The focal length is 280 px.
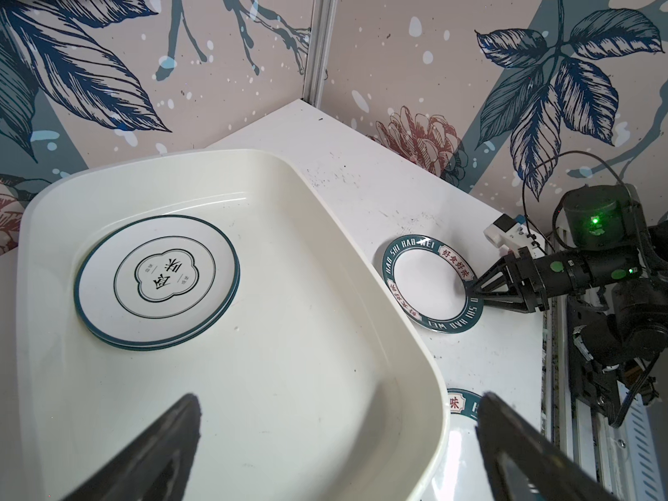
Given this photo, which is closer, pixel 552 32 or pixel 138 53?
pixel 138 53

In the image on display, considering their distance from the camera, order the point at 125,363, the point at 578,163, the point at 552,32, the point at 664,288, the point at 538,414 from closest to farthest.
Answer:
1. the point at 125,363
2. the point at 664,288
3. the point at 538,414
4. the point at 552,32
5. the point at 578,163

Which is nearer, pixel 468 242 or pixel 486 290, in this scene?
pixel 486 290

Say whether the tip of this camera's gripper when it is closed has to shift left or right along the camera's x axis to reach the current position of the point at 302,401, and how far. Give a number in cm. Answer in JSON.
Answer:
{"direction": "left", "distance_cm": 3.7}

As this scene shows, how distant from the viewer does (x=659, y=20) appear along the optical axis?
419 mm

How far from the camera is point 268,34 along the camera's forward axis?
23.03 inches

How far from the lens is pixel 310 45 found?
27.97 inches

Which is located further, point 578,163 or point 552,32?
point 578,163

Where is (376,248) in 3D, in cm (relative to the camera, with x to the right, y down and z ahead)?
(7.7, -0.4, 50.8)

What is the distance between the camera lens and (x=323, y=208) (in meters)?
0.401

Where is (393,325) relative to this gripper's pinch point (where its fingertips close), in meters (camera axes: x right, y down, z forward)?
(0.071, 0.035, 0.245)

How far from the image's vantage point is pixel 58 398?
252mm

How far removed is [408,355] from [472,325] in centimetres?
18.0

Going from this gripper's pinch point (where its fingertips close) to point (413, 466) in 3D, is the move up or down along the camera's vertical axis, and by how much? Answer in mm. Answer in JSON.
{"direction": "down", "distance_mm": 140}

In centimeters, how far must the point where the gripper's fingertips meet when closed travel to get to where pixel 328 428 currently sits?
27.0

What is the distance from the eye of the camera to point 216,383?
327mm

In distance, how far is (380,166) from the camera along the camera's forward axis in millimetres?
663

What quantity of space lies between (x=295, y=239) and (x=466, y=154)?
49.7cm

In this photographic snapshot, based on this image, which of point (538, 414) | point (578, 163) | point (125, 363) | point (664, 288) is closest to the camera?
point (125, 363)

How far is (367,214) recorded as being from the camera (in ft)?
1.827

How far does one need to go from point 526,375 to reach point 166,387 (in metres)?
0.489

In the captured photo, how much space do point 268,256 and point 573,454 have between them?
0.490 metres

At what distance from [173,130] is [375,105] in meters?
0.485

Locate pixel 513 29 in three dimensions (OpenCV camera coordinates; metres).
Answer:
(0.334, -0.383, 0.510)

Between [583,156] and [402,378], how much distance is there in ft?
1.933

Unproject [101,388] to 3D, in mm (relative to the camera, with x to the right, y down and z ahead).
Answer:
(-240, 132, 297)

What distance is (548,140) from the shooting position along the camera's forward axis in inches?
23.09
